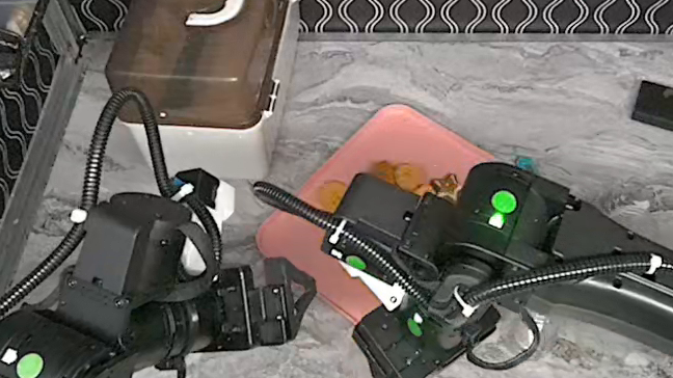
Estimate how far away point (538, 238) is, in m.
0.463
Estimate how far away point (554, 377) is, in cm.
89.9
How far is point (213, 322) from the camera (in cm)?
59.8
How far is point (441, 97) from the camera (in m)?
1.152
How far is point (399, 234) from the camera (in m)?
0.513
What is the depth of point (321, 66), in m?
1.195
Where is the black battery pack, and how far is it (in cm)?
(665, 107), 112.0 cm
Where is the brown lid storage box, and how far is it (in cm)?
(208, 25), 96.3 cm
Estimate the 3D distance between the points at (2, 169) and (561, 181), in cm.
77.5
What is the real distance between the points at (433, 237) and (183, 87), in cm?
59.5
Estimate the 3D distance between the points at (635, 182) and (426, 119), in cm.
30.2
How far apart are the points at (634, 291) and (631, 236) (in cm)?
3.6
